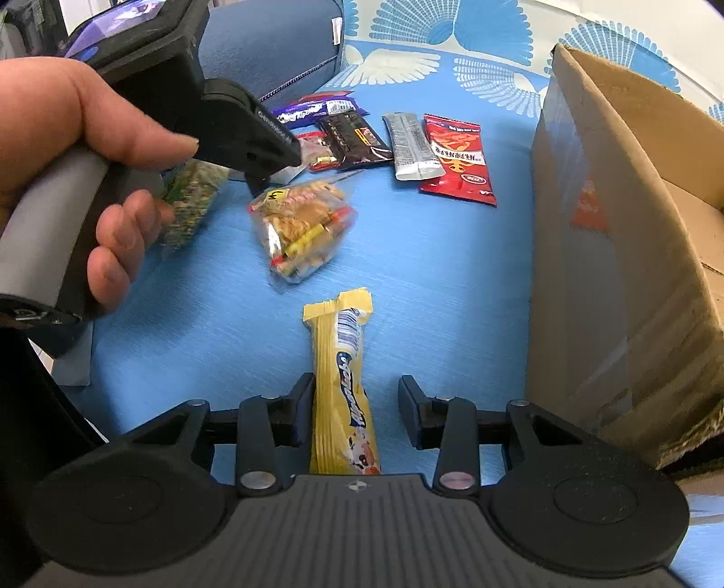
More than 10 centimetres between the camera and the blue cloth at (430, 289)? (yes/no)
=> yes
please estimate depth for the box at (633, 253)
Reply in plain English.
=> In this image, the depth of the box at (633, 253) is roughly 7.5 centimetres.
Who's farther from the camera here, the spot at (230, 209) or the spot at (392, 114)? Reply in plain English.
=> Checking the spot at (230, 209) against the spot at (392, 114), the farther from the camera turns out to be the spot at (392, 114).
